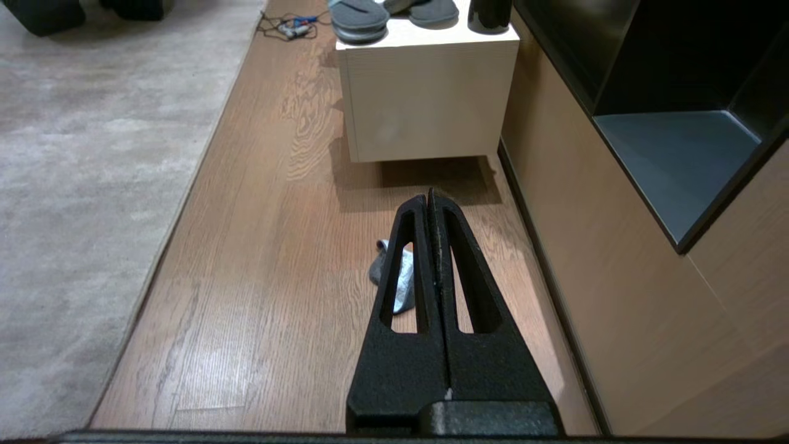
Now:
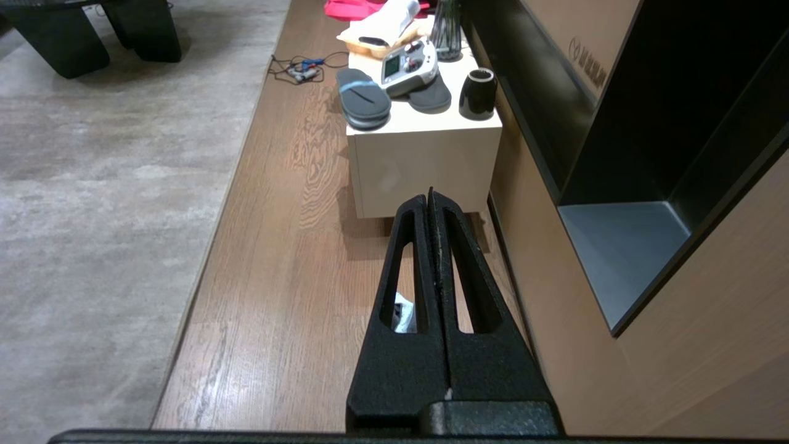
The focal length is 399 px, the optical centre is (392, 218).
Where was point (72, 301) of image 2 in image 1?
[22, 258]
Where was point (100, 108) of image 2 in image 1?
[73, 64]
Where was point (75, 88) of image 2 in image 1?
[46, 45]
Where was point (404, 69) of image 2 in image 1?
out of view
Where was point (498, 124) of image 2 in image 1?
[515, 38]
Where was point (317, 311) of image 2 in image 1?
[305, 266]
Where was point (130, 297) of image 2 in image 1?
[90, 252]
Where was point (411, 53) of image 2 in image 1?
out of view
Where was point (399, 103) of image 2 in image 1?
[398, 20]
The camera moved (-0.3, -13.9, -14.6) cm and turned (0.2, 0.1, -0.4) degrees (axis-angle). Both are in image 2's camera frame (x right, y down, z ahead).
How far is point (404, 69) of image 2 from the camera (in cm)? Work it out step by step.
Same point in image 1: out of view, so can't triangulate
Depth by eye ~ 103.9 cm
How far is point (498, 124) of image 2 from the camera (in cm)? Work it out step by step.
Same point in image 1: (515, 38)
Lens distortion: small
Corrected for the turn = (515, 38) rotated by (-0.2, -0.1, 0.4) degrees = (515, 41)
Shift in y = 41 - 124 = -83 px
Pixels from centre = 41 - 218 = -177 px
Depth = (focal length * move down - pixels from centre * move ahead) / shift = (399 * (-13.9) - (-177) * (-14.6)) / (-83) = (-5546.1 - 2584.2) / (-83) = -8130.3 / (-83) = 98.0 cm
